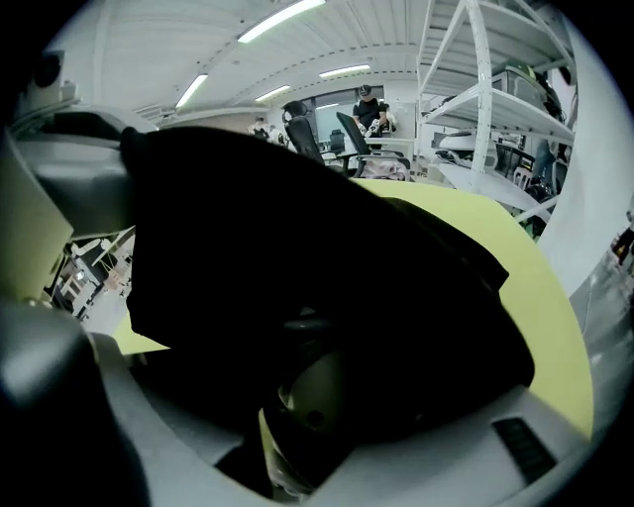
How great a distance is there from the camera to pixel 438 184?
177.3cm

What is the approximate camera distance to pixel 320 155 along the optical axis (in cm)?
119.5

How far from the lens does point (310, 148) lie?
1.165 metres

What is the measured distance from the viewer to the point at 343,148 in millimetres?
4406
